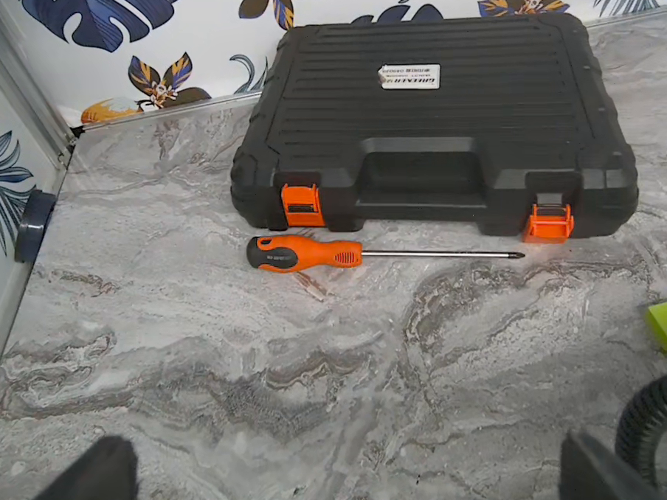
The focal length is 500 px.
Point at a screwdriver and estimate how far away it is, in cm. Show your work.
Location: (272, 253)
Edges: (246, 254), (523, 254)
Apparent size = 523 − 246 = 277 px
Actual size ≈ 25.8 cm
Distance = focal length × actual size ÷ apparent size = 500 × 25.8 ÷ 277 = 46.6 cm
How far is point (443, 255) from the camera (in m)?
0.463
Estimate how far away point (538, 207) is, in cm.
43.3
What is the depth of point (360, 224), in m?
0.489
